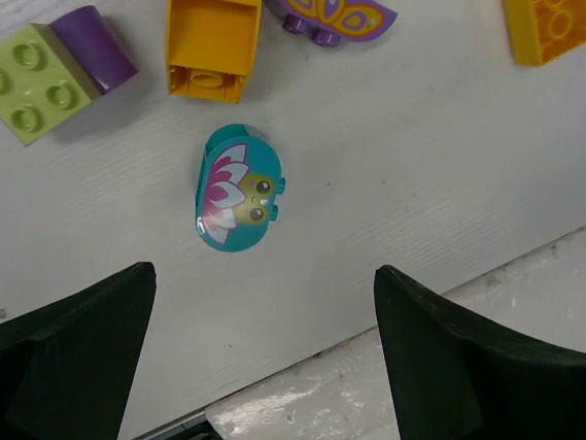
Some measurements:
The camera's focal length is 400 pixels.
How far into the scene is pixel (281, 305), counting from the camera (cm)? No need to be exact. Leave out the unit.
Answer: 27
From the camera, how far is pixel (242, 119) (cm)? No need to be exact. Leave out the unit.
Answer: 22
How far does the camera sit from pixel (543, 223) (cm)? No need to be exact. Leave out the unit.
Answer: 29
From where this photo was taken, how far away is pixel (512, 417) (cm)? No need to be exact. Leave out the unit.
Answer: 6
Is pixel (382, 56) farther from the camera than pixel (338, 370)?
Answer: No.
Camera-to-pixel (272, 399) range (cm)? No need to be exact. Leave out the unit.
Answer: 31
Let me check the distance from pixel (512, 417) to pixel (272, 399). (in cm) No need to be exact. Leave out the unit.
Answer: 27
